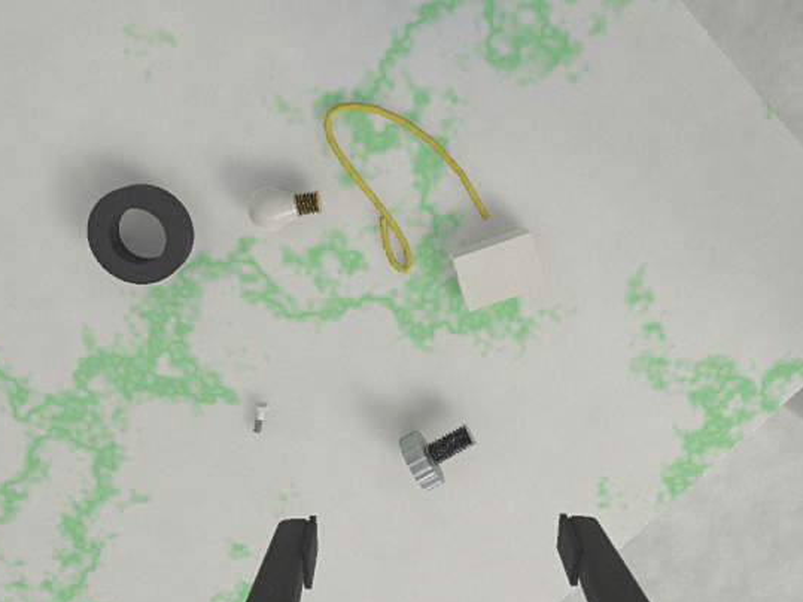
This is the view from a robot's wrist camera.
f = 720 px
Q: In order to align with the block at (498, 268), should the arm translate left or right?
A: right
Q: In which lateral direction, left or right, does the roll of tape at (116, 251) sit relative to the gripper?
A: left
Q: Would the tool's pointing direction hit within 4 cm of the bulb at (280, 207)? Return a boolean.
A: false
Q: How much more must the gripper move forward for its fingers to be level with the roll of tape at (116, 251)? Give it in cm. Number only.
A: 27.6
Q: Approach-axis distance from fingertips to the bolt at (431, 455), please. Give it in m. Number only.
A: 0.274
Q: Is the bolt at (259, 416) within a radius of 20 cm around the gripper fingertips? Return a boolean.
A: false
